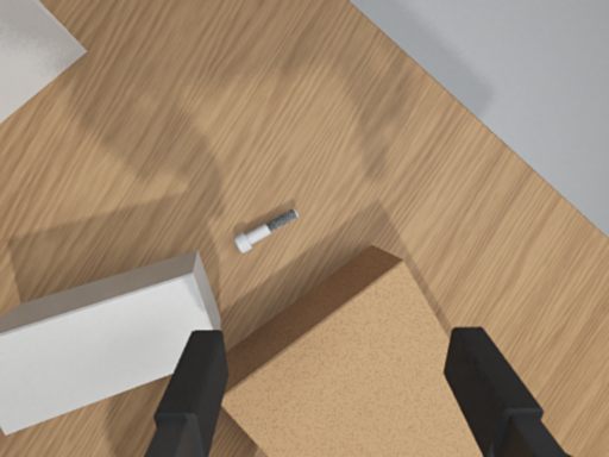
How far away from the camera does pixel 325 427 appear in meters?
0.162

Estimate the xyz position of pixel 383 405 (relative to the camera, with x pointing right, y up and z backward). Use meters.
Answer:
(0.039, -0.088, -0.168)

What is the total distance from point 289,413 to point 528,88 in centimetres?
130.2

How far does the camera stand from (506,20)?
1034 millimetres

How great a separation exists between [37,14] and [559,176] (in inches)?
57.34

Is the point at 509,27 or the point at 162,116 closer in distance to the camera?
the point at 162,116

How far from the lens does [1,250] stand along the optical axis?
147 mm

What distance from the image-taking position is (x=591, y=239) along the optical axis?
0.233 m

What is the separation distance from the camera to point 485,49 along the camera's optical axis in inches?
40.65

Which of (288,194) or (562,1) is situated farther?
(562,1)

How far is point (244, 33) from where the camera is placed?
0.157 m

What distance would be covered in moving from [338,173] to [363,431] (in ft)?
0.428

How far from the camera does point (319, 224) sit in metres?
0.181

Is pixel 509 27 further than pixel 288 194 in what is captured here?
Yes

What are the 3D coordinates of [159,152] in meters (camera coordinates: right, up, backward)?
(-0.066, 0.035, -0.156)

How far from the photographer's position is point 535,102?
3.639 feet

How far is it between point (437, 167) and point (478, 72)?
105.9cm
